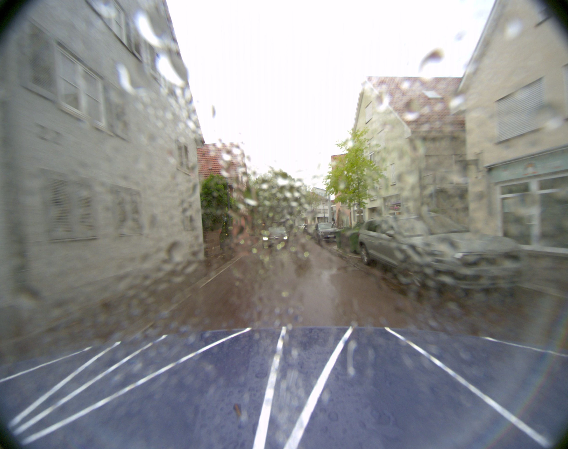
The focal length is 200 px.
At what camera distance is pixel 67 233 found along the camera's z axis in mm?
3768

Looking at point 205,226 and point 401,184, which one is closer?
point 205,226

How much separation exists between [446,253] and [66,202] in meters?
7.18

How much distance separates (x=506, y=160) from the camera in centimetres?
657

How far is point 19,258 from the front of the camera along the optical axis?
3.03 m

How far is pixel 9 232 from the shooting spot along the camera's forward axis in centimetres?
291

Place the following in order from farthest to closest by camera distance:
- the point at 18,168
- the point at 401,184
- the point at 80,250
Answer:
the point at 401,184, the point at 80,250, the point at 18,168

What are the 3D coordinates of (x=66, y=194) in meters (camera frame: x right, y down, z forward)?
(-4.15, -0.60, 3.78)

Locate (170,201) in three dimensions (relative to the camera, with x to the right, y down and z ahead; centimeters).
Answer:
(-421, -92, 730)

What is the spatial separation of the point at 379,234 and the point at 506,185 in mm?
5019

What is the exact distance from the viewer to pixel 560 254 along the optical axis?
18.4 ft

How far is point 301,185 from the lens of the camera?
43.3 m

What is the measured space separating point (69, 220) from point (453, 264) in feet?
23.4

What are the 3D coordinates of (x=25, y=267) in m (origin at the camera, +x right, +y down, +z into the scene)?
(-4.10, 0.64, 3.15)

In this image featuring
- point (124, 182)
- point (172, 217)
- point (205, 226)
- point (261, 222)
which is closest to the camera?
point (124, 182)

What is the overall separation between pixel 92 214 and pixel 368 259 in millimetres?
7322

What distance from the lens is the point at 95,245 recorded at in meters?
4.33

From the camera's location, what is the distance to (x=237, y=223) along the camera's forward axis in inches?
773

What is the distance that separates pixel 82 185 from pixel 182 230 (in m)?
4.09

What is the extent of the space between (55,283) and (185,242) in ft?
15.4

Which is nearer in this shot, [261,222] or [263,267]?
[263,267]

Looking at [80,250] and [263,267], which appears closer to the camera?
[80,250]

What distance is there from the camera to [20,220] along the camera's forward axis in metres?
3.11
